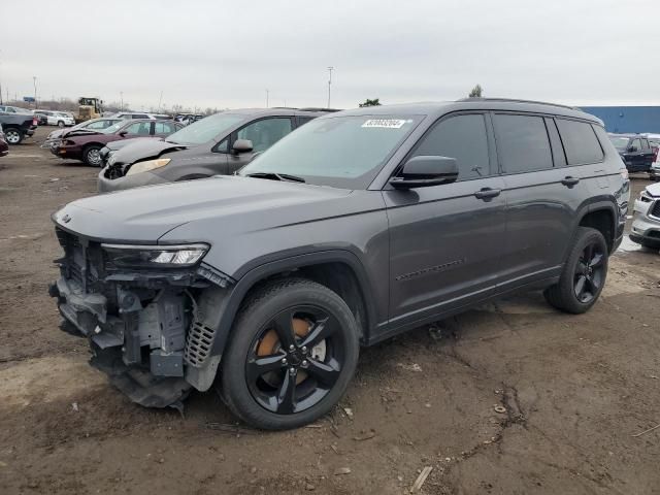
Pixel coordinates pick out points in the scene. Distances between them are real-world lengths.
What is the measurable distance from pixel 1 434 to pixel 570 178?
14.3 ft

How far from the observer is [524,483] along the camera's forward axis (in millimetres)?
2566

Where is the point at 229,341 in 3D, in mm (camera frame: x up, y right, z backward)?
(-457, -487, -2631)

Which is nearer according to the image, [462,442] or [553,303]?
[462,442]

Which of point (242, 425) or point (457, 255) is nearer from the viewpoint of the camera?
point (242, 425)

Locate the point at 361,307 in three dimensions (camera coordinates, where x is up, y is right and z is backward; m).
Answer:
(-0.35, 0.18, -3.17)

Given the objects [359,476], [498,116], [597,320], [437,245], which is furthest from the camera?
[597,320]

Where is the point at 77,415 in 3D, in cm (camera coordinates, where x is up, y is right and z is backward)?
(-93, -139, -300)

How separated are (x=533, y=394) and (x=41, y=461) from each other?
2.80 m

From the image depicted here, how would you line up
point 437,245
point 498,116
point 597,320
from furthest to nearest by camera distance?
point 597,320
point 498,116
point 437,245

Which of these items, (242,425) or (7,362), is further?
(7,362)

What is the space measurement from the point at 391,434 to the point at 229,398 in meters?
0.91

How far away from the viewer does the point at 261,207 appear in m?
2.81

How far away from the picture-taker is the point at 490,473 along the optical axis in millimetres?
2633

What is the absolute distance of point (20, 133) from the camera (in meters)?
25.5

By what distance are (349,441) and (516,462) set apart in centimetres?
84

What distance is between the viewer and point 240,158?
7.27 m

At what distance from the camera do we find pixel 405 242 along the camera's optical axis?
128 inches

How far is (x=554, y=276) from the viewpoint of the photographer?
15.0 ft

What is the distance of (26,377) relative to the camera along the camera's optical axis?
134 inches

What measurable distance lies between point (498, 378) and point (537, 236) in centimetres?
123

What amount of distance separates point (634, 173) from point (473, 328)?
68.2 feet

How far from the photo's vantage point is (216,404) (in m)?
3.15
